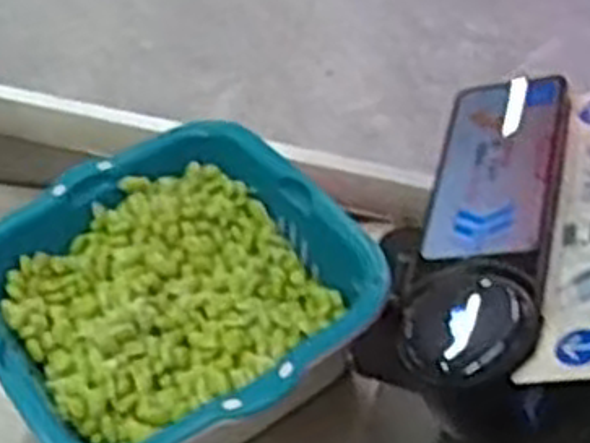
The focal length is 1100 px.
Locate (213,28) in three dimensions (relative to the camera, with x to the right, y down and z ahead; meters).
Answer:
(-0.175, -0.418, 2.360)

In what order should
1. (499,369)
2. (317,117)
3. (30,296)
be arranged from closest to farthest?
(499,369), (30,296), (317,117)

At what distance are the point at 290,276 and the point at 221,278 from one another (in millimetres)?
44

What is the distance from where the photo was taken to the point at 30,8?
7.779ft

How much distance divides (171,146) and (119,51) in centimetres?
161.5

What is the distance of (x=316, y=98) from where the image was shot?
2235 millimetres

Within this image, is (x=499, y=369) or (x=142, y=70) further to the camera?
(x=142, y=70)

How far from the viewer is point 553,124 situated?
700 millimetres

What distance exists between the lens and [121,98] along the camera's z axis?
7.232 feet

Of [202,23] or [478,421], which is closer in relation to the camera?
[478,421]

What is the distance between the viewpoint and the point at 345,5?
8.001ft

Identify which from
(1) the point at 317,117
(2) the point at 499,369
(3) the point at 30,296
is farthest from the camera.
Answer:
(1) the point at 317,117

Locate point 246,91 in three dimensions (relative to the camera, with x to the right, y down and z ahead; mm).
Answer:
(-98, -263, 2212)

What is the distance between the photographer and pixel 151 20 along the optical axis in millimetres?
2390

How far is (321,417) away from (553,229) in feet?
0.607

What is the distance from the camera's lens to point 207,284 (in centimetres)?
71.1

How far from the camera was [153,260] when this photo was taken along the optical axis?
0.723m

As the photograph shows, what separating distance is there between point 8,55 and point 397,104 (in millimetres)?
806

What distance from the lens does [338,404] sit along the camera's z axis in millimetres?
699

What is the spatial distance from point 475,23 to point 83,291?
182.9 cm

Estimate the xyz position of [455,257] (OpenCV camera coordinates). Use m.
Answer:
(0.092, 0.020, 0.638)

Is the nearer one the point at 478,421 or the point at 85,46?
the point at 478,421

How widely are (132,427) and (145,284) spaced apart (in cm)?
10.7
